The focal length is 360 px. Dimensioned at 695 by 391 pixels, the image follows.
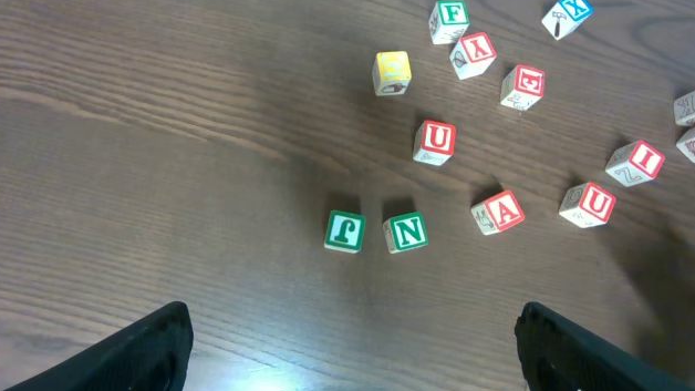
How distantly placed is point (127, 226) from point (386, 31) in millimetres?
323

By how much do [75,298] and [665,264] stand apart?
551 mm

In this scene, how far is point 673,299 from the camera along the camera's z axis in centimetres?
34.7

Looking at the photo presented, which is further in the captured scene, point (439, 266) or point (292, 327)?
point (439, 266)

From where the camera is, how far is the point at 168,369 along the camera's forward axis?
0.283ft

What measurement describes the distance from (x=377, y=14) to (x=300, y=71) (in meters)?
0.111

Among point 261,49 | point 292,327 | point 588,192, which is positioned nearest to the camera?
point 292,327

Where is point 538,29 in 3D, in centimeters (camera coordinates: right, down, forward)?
(22.0, -19.1, 40.9)

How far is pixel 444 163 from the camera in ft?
1.183

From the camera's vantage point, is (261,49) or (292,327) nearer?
(292,327)

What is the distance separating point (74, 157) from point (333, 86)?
0.252 m

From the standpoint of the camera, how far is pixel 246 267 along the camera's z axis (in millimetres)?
320

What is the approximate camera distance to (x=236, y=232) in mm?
326

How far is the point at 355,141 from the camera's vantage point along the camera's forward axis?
35.7 centimetres

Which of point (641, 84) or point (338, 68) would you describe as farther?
point (641, 84)

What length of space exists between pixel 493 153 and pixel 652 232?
18.2cm

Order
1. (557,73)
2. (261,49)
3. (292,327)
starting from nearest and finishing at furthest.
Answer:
(292,327)
(261,49)
(557,73)

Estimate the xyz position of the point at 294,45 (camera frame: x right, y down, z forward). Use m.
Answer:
(-0.055, -0.156, 0.377)

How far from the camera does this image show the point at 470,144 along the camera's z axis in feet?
1.204

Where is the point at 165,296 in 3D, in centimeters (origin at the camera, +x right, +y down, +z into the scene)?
(-15.6, 8.7, 30.8)

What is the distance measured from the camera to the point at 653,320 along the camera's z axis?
0.340 m

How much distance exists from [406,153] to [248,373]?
24.5cm

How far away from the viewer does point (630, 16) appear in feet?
1.397
